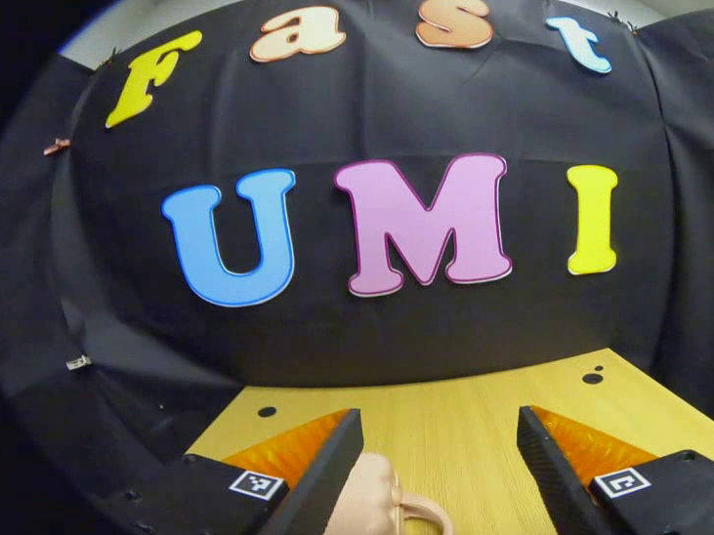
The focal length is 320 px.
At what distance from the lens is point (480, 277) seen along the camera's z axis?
629 millimetres

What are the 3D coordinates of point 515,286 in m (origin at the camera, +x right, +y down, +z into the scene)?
(0.338, 0.047, 0.621)

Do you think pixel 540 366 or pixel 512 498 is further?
pixel 540 366

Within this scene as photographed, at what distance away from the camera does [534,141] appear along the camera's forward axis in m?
0.56

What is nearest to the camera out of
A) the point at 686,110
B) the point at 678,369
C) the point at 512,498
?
the point at 512,498

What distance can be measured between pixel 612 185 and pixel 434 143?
435 millimetres

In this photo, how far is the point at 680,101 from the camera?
38.5cm

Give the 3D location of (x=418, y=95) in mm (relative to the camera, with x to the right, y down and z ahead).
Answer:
(105, -427, 588)

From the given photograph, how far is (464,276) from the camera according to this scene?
63.6 cm

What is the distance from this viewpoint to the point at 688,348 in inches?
19.03

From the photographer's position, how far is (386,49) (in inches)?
22.98

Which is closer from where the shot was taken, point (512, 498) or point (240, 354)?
point (512, 498)

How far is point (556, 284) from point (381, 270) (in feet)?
1.29

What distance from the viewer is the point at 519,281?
0.62m

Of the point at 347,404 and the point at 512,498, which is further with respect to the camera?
the point at 347,404

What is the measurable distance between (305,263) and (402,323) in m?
0.26

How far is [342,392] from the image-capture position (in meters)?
0.72

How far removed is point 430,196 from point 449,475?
0.59 meters

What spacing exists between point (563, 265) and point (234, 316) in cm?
78.8

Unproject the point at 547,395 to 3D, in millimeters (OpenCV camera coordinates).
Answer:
(374, 309, 516)

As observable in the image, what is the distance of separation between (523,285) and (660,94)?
802 mm

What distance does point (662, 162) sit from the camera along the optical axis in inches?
18.86

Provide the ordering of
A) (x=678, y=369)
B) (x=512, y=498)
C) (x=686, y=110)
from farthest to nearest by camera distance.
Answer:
1. (x=678, y=369)
2. (x=686, y=110)
3. (x=512, y=498)
